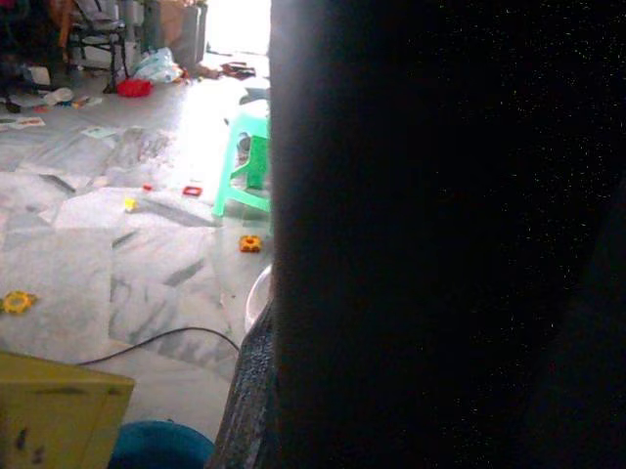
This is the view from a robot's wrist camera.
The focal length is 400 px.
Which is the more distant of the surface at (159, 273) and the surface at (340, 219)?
the surface at (159, 273)

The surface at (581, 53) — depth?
4.9 cm

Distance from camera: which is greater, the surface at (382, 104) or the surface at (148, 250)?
the surface at (148, 250)

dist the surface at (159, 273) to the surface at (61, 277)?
25.6 cm

